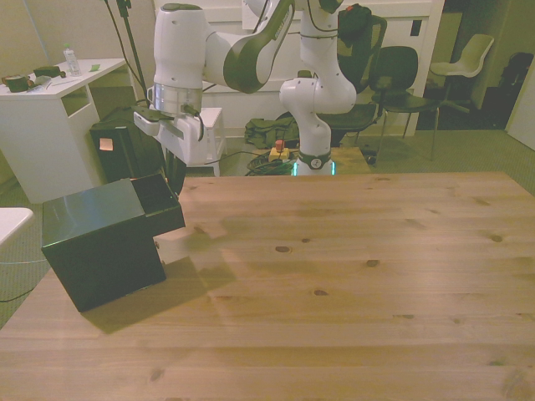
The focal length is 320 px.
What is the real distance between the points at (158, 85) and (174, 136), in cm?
9.2
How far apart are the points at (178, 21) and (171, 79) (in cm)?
9.0
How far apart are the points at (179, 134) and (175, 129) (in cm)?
1.7
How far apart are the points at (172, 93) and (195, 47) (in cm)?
8.6
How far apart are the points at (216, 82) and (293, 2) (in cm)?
23.5
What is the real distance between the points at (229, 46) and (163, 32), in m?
0.112
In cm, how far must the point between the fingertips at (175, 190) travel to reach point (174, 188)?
2.5
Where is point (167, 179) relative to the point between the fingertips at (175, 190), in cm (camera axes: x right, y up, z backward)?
-1.4, 2.3, 0.7
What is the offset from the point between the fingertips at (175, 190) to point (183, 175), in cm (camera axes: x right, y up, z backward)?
2.6, 2.8, 3.1
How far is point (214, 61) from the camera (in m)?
0.589
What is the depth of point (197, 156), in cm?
57.2
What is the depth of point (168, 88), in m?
0.560
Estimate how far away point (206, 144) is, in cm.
57.4
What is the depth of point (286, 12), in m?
0.636
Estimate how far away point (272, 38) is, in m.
0.604
